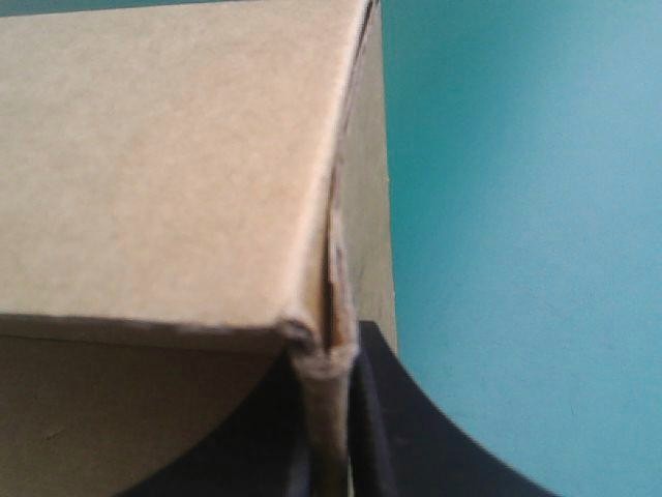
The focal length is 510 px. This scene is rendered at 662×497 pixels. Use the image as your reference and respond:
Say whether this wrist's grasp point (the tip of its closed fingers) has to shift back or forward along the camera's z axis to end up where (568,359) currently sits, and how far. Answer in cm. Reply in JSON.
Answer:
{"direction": "forward", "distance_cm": 11.4}

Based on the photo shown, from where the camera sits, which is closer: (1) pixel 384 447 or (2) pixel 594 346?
(1) pixel 384 447

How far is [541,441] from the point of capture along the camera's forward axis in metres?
0.218

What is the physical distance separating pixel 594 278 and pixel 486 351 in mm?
69

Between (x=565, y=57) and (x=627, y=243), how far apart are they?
0.154m

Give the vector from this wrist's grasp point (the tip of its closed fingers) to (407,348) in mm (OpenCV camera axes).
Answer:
(36, 28, 127)

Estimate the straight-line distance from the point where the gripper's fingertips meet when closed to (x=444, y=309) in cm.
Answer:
14.8

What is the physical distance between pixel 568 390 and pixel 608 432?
2.1 cm

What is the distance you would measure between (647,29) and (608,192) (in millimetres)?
155

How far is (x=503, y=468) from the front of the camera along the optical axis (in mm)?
66

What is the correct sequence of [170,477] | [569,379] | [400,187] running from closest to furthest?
[170,477] < [569,379] < [400,187]

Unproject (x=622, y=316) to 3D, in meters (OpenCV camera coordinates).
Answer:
(0.139, 0.044, 0.245)

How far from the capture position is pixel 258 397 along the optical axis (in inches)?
3.36

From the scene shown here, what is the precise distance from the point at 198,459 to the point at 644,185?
0.296 m

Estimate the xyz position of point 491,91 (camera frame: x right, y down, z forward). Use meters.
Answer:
(0.109, -0.089, 0.347)

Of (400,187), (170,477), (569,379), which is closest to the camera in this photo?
(170,477)

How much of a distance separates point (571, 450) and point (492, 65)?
0.831 ft

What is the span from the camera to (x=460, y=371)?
0.239 meters

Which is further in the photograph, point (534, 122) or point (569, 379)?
point (534, 122)

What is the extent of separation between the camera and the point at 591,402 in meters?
0.225

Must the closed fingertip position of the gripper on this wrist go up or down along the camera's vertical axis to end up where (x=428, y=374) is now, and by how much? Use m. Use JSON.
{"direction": "down", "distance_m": 0.038}

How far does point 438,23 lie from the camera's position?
398 millimetres

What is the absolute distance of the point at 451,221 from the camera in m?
0.289

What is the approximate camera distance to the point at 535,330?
24.6cm

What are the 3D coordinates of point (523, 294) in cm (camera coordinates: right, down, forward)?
(9.7, 3.5, 25.8)

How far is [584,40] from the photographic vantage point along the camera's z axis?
36.3 centimetres

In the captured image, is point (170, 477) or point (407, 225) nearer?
point (170, 477)
